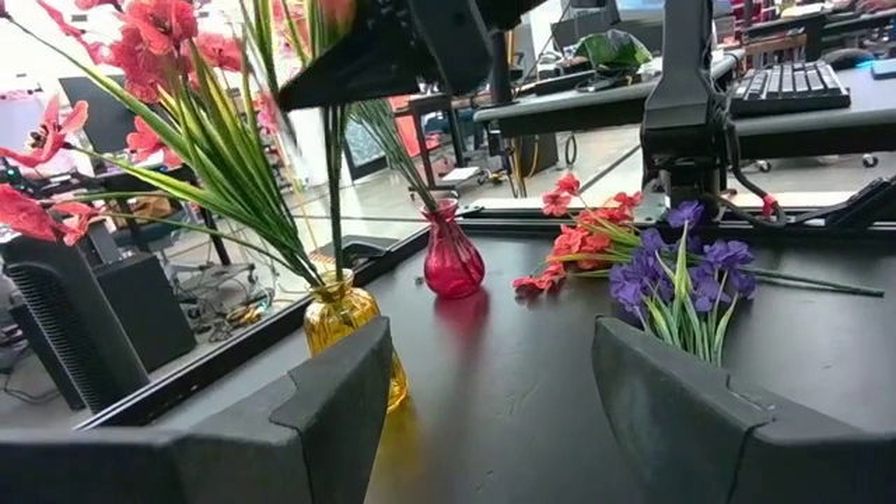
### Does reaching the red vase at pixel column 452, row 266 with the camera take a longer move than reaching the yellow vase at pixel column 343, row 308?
yes

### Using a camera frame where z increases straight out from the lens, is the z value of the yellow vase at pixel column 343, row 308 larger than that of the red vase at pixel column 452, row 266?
no

